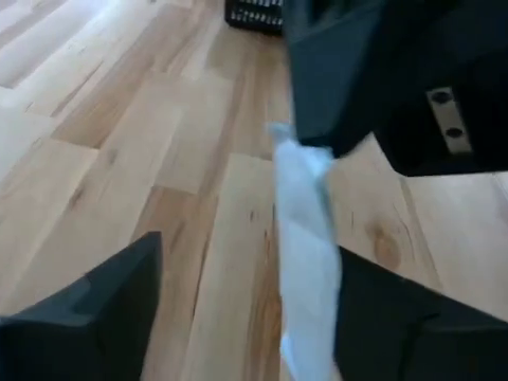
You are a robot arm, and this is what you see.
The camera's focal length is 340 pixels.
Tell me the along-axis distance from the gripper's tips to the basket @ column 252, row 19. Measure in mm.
400 mm
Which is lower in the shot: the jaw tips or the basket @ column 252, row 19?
The jaw tips
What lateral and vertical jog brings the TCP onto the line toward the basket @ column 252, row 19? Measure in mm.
Right by 48 mm; up by 117 mm
